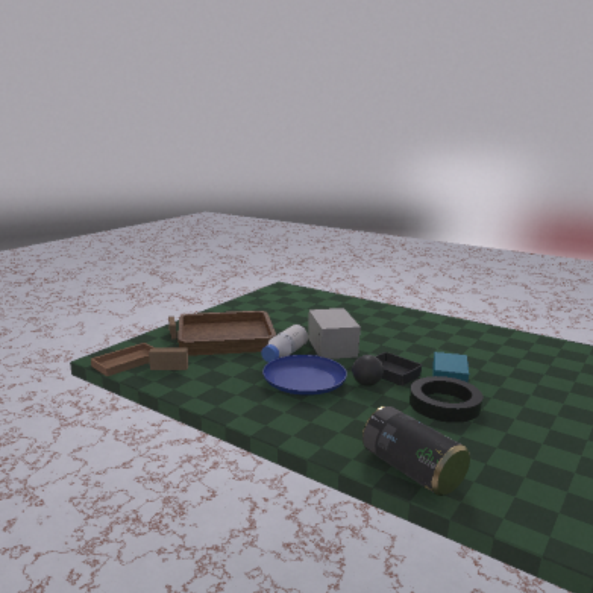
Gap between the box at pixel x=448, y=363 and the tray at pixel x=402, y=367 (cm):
2.0
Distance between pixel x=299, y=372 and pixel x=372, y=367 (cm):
13.4
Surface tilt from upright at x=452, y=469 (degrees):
0
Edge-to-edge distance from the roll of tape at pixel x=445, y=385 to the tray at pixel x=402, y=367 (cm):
3.1
